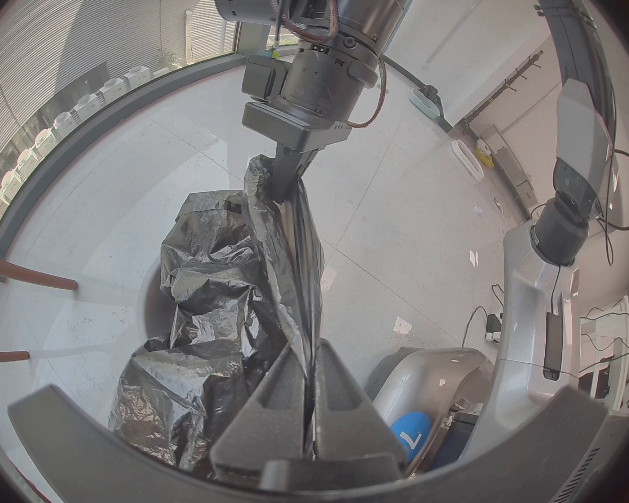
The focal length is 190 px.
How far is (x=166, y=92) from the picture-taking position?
46.7 cm

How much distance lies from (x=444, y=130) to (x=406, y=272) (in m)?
1.645

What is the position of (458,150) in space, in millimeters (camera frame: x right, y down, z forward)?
(1217, -826, 1217)

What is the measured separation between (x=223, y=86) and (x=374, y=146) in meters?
0.751

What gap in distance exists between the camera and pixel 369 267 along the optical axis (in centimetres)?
58.9

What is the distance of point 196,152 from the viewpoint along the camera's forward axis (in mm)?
480

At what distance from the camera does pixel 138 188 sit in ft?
1.252

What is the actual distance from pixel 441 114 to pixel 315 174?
1.696 m

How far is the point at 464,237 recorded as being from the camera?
878mm

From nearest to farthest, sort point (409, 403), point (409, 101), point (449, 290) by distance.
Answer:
point (409, 403) → point (449, 290) → point (409, 101)

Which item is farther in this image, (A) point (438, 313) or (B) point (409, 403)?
(A) point (438, 313)

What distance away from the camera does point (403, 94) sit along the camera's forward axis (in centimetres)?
123.8

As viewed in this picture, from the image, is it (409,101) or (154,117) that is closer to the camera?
(154,117)

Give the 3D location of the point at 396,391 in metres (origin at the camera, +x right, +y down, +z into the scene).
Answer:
(0.137, 0.233, 0.256)

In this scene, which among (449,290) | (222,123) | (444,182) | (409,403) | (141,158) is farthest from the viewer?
(444,182)

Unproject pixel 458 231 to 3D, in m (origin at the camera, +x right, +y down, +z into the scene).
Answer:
(0.781, -0.099, 0.865)

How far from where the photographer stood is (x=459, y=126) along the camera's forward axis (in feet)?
5.529

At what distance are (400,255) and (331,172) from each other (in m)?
0.390

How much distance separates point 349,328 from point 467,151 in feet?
6.391

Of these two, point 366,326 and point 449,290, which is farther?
point 449,290

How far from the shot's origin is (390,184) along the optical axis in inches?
29.05

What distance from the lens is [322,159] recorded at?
0.656 meters

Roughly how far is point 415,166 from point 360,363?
0.943 m
